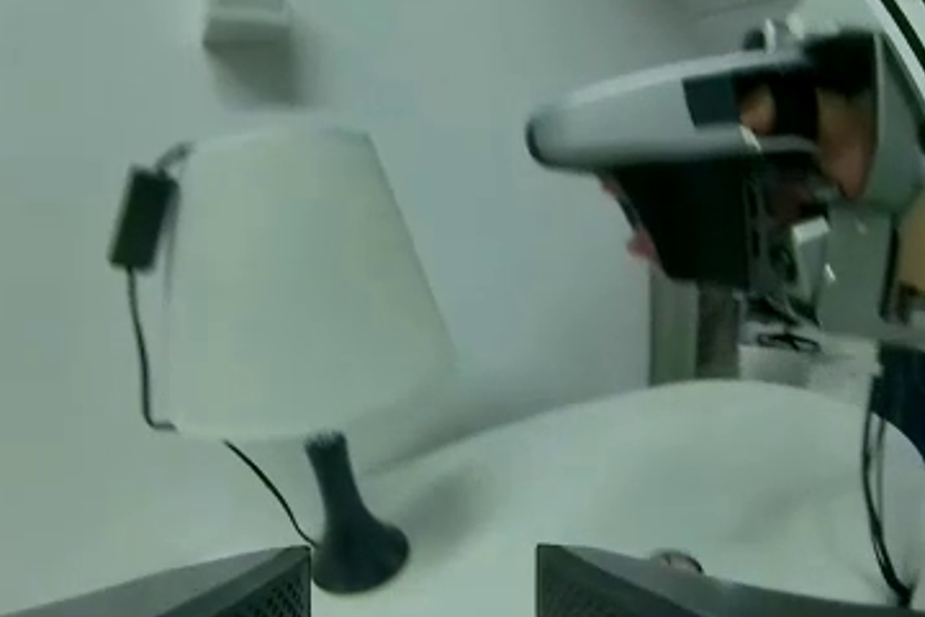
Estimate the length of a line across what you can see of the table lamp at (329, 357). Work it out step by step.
Real size: about 19.3 cm
Edges: (165, 376), (451, 343)
Size in the image = sqrt((451 - 165)^2 + (376 - 343)^2) = 288 px
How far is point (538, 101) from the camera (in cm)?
64.1
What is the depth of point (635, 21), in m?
0.93
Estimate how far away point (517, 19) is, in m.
0.59
